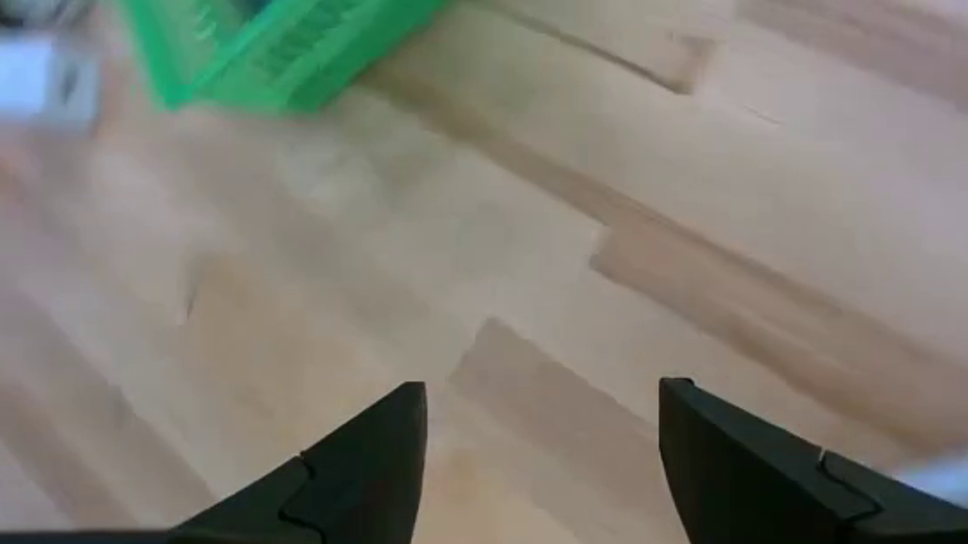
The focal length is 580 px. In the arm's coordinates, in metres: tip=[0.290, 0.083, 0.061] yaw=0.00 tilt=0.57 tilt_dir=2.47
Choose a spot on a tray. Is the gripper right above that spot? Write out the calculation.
Tray: at (301, 50)
Spot straight below the gripper: (648, 367)
Offset right in the image ≈ -0.095 m
Offset up in the image ≈ 0.097 m
Image right, in the arm's axes = (cos(yaw), sin(yaw)) = (cos(0.00), sin(0.00)) = (1.000, 0.000)
Image up, in the arm's axes = (-sin(yaw), cos(yaw)) = (0.000, 1.000)
Move = offset right × image right + offset up × image up = -0.095 × (1.000, 0.000) + 0.097 × (0.000, 1.000) = (-0.095, 0.097) m
New position = tip + move = (0.290, 0.083) + (-0.095, 0.097) = (0.195, 0.180) m
Distance to move = √((-0.095)² + 0.097²) = 0.136 m
Lined up (within 0.02 m)? 0.136 ≥ 0.02, so no
